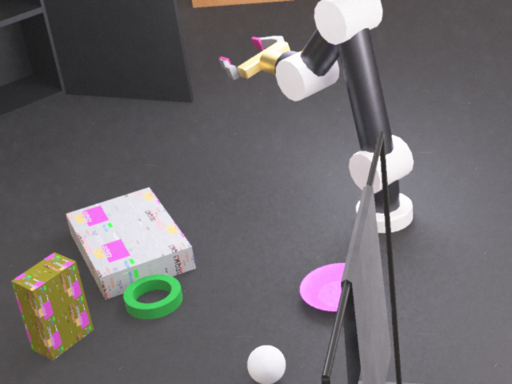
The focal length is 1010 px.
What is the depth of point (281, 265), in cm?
200.1
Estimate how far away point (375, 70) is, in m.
1.937
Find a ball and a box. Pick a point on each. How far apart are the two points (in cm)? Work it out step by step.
Ball: at (266, 365), depth ≈ 166.9 cm
Box: at (53, 306), depth ≈ 180.1 cm
Offset across the image ≈ 38.7 cm
Depth offset = 180.1 − 166.9 = 13.2 cm
Distance = √(offset across the image² + depth offset²) = √(38.7² + 13.2²) = 40.9 cm
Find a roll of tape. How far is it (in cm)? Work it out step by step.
Pixel: (155, 307)
Edge pixels: (125, 303), (181, 289)
Apparent size = √((181 − 125)² + (303 − 289)²) = 58 px
Physical size ≈ 10.9 cm
Distance = focal length × physical size / apparent size = 1010 × 10.9 / 58 = 189.8 cm
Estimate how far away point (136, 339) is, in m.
1.856
